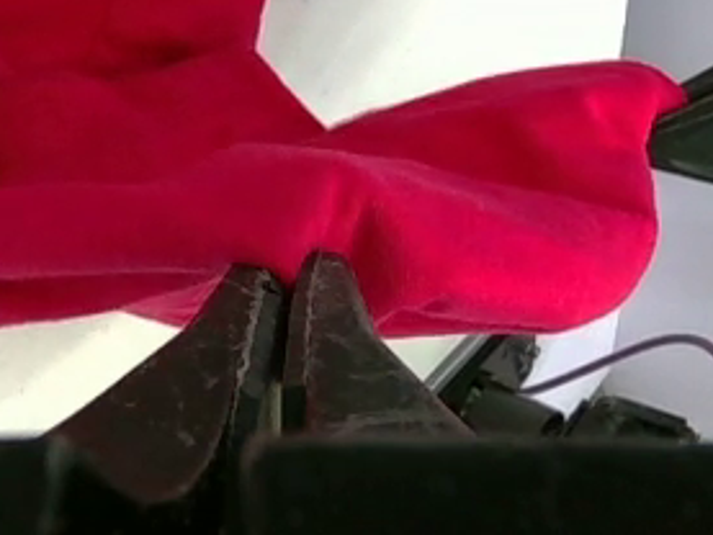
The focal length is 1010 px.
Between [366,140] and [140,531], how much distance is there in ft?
0.589

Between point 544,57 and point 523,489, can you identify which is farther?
point 544,57

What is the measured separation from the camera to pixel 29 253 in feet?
0.558

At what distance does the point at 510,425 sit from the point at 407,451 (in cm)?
63.9

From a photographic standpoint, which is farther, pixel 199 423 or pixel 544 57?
pixel 544 57

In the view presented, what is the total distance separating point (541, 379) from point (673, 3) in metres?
0.310

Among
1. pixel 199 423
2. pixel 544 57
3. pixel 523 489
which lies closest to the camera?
pixel 523 489

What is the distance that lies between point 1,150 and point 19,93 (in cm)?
2.0

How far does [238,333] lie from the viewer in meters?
0.107

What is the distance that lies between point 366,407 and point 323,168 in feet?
0.218

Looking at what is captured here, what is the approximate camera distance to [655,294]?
3.002 feet

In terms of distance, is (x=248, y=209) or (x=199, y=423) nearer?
(x=199, y=423)

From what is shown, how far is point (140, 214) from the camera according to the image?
0.513 ft

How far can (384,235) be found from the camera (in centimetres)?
15.3

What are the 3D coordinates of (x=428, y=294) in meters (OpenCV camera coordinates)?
(0.011, 0.004, 0.162)

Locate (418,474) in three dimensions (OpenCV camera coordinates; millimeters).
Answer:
(2, 7, 35)

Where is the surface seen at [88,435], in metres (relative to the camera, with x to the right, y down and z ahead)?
(-0.021, 0.013, 0.081)

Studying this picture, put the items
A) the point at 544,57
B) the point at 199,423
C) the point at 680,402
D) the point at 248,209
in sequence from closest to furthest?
the point at 199,423 → the point at 248,209 → the point at 544,57 → the point at 680,402

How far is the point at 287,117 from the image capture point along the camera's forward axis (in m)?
0.345

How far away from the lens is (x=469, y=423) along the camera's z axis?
2.177 ft

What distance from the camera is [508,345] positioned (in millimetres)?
730

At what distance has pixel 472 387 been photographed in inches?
26.84

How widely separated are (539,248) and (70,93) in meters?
0.163
